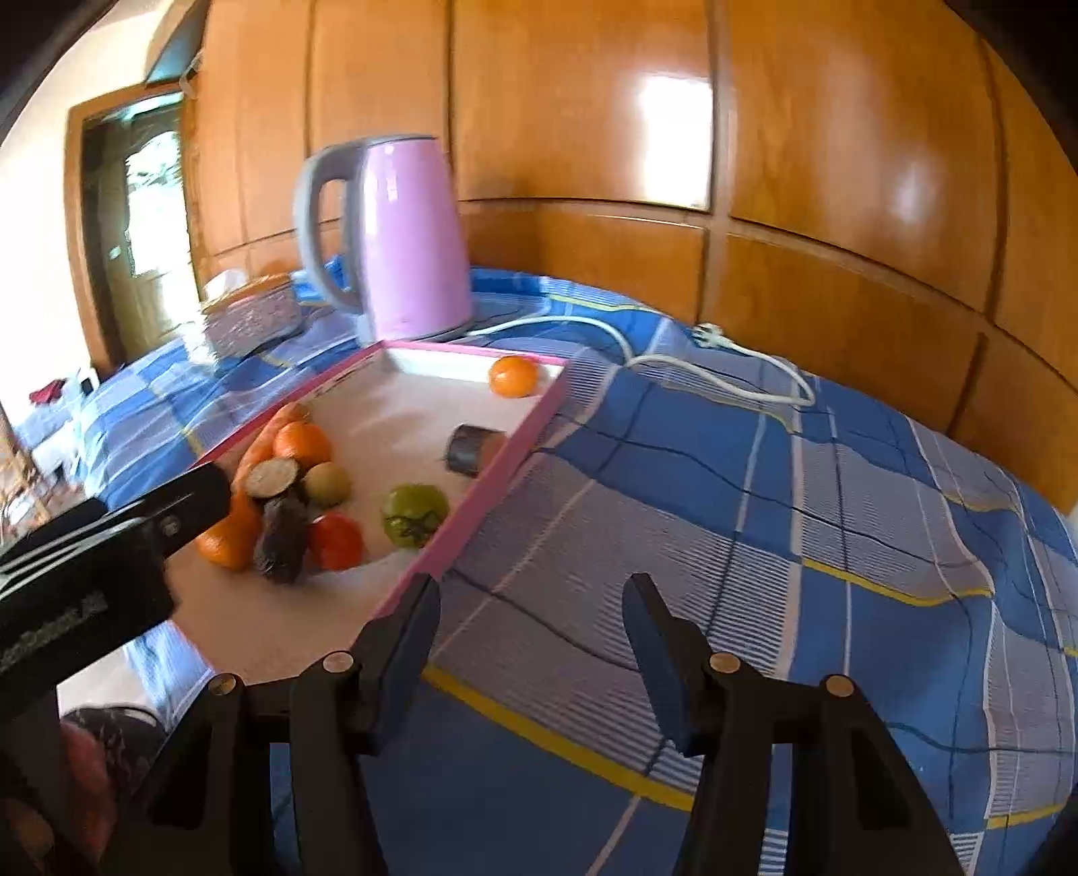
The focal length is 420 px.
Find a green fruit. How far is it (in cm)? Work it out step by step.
Position in the image: (413, 512)
Edges: (415, 484), (415, 547)
Size in the image = 547 - 484 = 63 px
Actual size ≈ 2.9 cm
Depth = focal length * actual size / size in the image = 420 * 2.9 / 63 = 19.3 cm
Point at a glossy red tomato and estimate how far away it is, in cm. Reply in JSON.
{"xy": [335, 536], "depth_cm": 17.3}
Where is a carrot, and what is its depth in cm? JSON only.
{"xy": [260, 451], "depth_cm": 22.9}
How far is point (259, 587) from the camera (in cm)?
17.0
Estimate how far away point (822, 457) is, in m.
0.28
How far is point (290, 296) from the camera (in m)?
0.50
